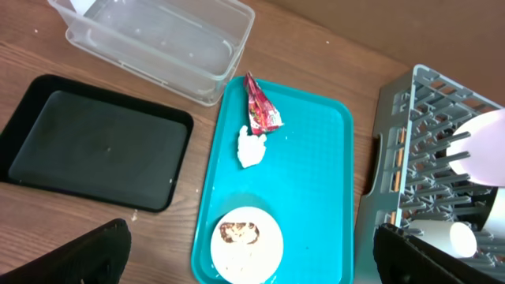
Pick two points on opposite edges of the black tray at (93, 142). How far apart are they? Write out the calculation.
True size ≈ 18.6 cm
Edge pixels: (79, 194), (107, 91)
Size in pixels = √((107 − 79)² + (194 − 91)²) = 107 px
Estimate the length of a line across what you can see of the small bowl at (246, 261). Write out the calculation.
True size ≈ 12.3 cm
Edge pixels: (211, 245), (282, 245)
Size in pixels = 282 − 211 = 71 px
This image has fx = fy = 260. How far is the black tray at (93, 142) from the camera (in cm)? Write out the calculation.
Distance = focal length × true size / size in pixels = 260 × 18.6 / 107 = 45.2 cm
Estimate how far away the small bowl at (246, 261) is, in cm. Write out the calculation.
Distance = focal length × true size / size in pixels = 260 × 12.3 / 71 = 45.0 cm
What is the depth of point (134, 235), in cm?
41.9
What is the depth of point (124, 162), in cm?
44.9
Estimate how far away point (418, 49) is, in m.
0.667
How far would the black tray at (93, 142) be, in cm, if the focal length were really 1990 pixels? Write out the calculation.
Distance = focal length × true size / size in pixels = 1990 × 18.6 / 107 = 345.9 cm
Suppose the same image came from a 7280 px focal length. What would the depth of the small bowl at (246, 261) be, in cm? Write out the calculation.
Distance = focal length × true size / size in pixels = 7280 × 12.3 / 71 = 1261.2 cm
